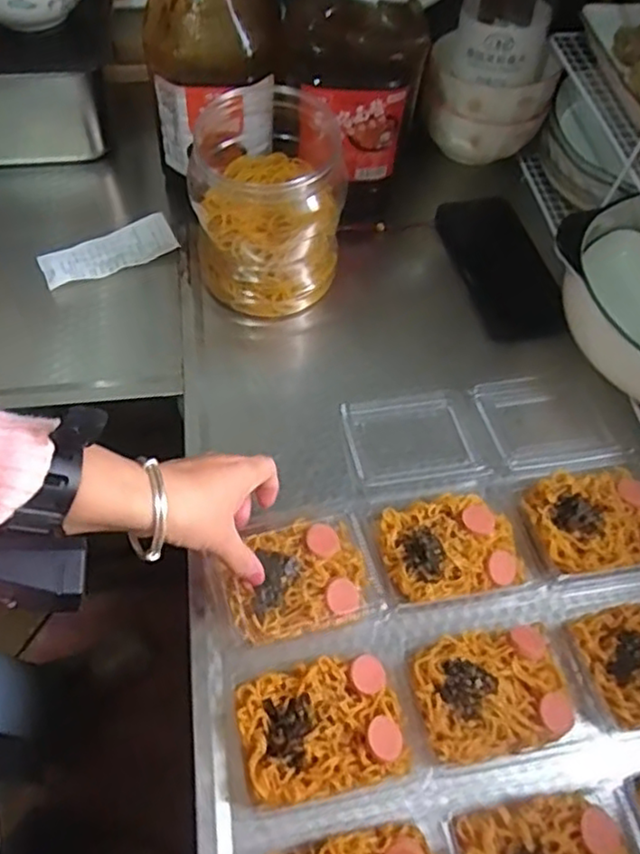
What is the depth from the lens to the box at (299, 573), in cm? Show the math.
Edge pixels: (221, 599), (369, 558)
True size parallel to the image plane ≈ 10.6 cm
Size in the image = √((369 − 221)² + (599 − 558)²) = 154 px
Focal length ≈ 660 px
Distance = focal length × true size ÷ size in the image = 660 × 10.6 ÷ 154 = 45.4 cm
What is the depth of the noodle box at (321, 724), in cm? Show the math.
Edge pixels: (241, 749), (401, 707)
True size parallel to the image plane ≈ 10.6 cm
Size in the image = √((401 − 241)² + (749 − 707)²) = 165 px
Distance = focal length × true size ÷ size in the image = 660 × 10.6 ÷ 165 = 42.4 cm
